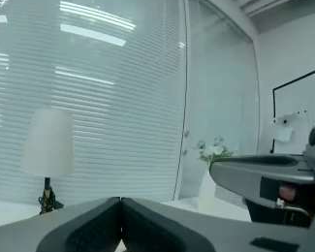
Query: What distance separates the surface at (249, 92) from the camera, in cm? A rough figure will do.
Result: 139 cm
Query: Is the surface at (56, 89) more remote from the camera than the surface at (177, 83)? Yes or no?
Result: No
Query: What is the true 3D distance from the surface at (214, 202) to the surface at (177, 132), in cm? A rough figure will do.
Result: 50 cm
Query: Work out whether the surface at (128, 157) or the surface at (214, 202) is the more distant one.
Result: The surface at (214, 202)
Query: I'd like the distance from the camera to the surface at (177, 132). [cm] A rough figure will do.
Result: 84 cm
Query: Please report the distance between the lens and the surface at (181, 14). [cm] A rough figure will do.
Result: 92 cm
